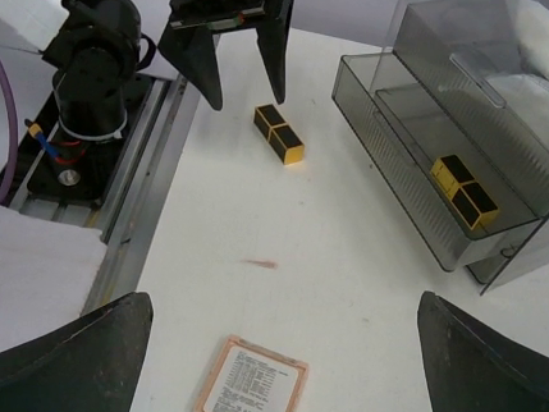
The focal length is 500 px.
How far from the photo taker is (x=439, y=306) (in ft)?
0.419

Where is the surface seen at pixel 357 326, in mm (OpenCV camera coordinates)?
(74, 108, 436)

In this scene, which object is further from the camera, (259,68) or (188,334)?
(259,68)

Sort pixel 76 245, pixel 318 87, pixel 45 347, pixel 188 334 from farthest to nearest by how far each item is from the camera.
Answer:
pixel 318 87, pixel 76 245, pixel 188 334, pixel 45 347

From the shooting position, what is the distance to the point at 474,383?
98mm

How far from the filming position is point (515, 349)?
9.5cm

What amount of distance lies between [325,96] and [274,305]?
314 millimetres

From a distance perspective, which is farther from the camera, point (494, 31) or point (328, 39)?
point (328, 39)

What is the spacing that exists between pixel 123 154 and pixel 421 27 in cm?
32.4

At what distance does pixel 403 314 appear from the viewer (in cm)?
45.0

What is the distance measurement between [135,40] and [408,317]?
35.0 centimetres

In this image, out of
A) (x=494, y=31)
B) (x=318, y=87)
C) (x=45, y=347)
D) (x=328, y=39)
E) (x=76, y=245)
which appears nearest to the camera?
(x=45, y=347)

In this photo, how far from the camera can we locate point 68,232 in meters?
0.463

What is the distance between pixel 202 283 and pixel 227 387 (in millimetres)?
102

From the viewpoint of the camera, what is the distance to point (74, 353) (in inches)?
4.01

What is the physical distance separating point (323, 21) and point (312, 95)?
169 mm

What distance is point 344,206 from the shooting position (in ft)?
1.733

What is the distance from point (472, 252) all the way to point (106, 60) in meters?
0.349

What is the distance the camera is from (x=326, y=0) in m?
0.729

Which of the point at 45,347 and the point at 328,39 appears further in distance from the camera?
the point at 328,39

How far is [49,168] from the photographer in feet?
1.646

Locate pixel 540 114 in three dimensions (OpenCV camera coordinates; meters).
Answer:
(0.222, -0.076, 0.410)

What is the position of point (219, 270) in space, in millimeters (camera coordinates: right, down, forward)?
(-49, 59, 456)
